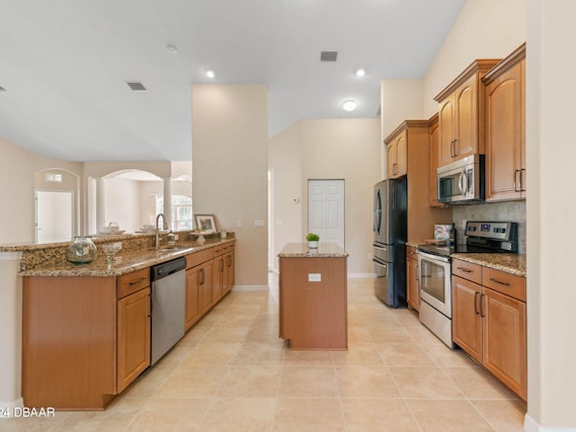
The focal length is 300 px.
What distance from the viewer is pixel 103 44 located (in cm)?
416

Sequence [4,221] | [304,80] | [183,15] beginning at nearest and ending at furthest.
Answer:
[183,15], [304,80], [4,221]

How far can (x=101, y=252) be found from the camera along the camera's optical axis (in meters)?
2.60

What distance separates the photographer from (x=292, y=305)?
9.06ft

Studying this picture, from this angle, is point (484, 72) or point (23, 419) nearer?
point (23, 419)

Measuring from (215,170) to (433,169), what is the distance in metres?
3.37

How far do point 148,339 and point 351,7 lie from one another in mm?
4109

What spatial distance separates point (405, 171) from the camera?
3863mm

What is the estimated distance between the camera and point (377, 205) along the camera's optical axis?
4.36m

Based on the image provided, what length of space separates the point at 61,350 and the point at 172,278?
0.92 metres

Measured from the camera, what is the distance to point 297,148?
616 centimetres

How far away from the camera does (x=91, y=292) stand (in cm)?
192

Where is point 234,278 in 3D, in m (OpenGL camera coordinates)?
(-0.89, -1.05, -5.03)

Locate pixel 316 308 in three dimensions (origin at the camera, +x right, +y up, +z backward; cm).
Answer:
(27, -85, -274)

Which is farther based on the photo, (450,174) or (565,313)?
(450,174)

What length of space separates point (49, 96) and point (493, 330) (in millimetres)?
7383

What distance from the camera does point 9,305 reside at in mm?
1864

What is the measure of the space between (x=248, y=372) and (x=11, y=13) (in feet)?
16.4

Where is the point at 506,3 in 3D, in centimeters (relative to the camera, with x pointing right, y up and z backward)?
(217, 210, -288)

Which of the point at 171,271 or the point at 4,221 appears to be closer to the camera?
the point at 171,271

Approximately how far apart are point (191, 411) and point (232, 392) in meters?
0.29

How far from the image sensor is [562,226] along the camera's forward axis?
1.54m

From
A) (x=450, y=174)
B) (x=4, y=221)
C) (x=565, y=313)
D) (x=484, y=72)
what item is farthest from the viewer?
(x=4, y=221)
